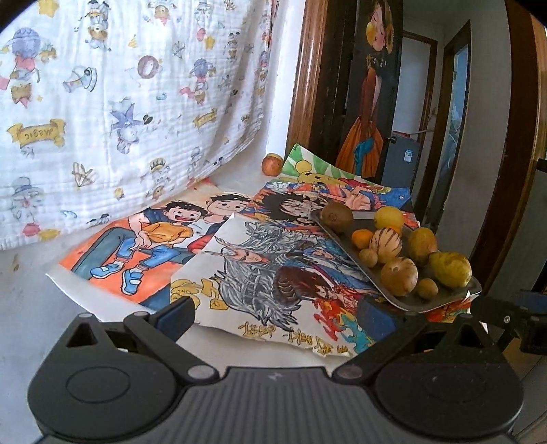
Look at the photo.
What's the camera's distance to the surface at (453, 121)? Answer: Approximately 1.846m.
I need to know if the surface at (251, 99) is closer than 0.4m to the camera. Answer: No
Please tell me the depth of the surface at (143, 73) as seen from the camera. Answer: Close to 0.248m.
Along the viewing direction, how far away is the surface at (341, 65)? Answer: The depth is 0.855m.
Give the depth of the surface at (369, 381) relative to the camera. Answer: It's about 0.054m away.
Let me know the depth of the surface at (428, 51). Answer: I'd say 1.718m.
